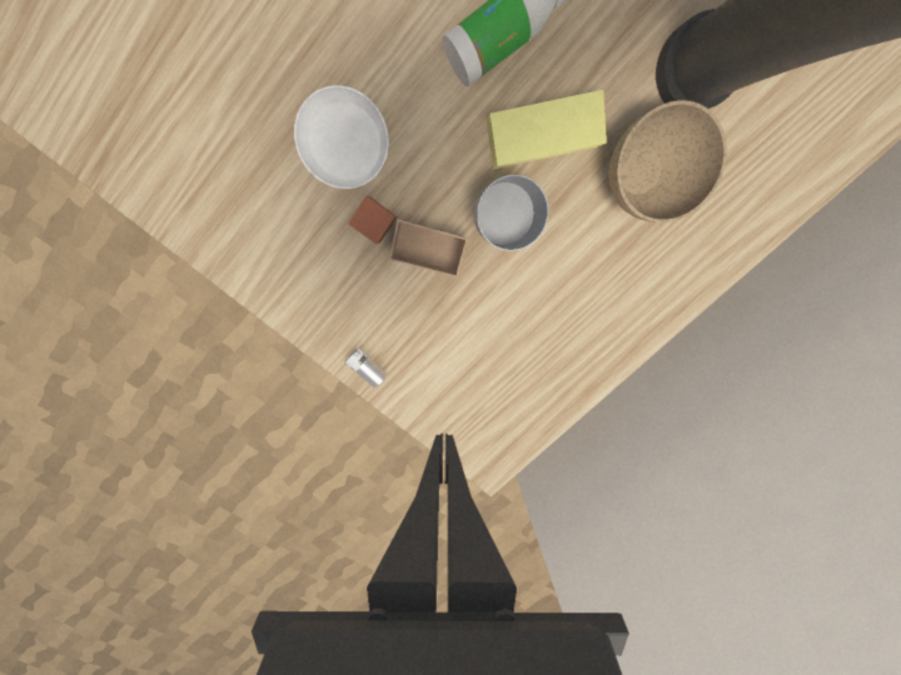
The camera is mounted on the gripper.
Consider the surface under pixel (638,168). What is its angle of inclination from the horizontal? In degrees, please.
roughly 0°
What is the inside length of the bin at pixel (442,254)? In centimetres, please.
roughly 7.4 centimeters
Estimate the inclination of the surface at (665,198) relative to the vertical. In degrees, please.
roughly 39°
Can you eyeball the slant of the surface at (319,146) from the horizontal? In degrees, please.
roughly 0°
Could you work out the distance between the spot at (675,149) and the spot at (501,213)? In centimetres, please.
roughly 20.5 centimeters
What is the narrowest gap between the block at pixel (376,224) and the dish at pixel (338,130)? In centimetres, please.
roughly 1.2 centimeters
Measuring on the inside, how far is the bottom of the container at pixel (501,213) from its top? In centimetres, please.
roughly 4.7 centimeters
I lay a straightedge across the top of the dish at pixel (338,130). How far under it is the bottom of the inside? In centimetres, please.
roughly 1.6 centimeters
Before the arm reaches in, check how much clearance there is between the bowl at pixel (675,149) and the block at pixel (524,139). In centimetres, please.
roughly 1.1 centimeters
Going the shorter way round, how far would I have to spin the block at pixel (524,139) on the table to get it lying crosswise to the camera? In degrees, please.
roughly 11°
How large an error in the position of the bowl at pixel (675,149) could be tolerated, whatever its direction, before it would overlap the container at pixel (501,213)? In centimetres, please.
roughly 7.2 centimeters
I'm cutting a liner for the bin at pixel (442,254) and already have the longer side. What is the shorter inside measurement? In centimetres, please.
roughly 4.0 centimeters
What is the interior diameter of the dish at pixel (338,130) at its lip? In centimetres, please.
roughly 9.3 centimeters
